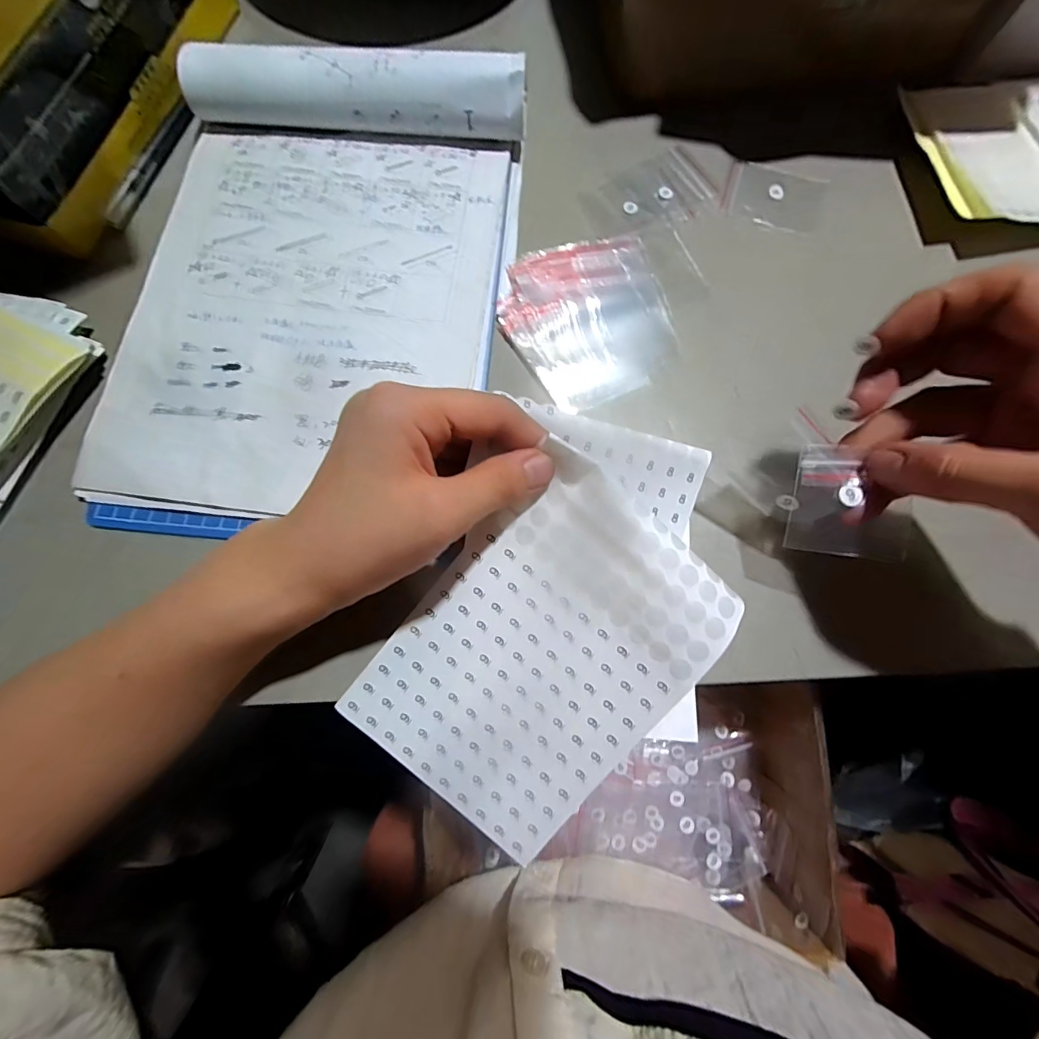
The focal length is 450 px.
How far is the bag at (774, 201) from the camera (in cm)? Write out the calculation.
Edges: (727, 182), (822, 209)
Real size ≈ 6.8 cm
Size in the image = sqrt((822 - 727)^2 + (209 - 182)^2) = 99 px
Depth = focal length * real size / size in the image = 450 * 6.8 / 99 = 30.9 cm
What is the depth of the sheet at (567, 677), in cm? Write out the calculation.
Edges: (652, 521), (428, 786)
Real size ≈ 17.0 cm
Size in the image = sqrt((652 - 428)^2 + (786 - 521)^2) = 347 px
Depth = focal length * real size / size in the image = 450 * 17.0 / 347 = 22.0 cm
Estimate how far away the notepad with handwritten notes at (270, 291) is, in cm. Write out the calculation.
Edges: (238, 43), (238, 530)
Real size ≈ 28.5 cm
Size in the image = 530 - 43 = 487 px
Depth = focal length * real size / size in the image = 450 * 28.5 / 487 = 26.3 cm
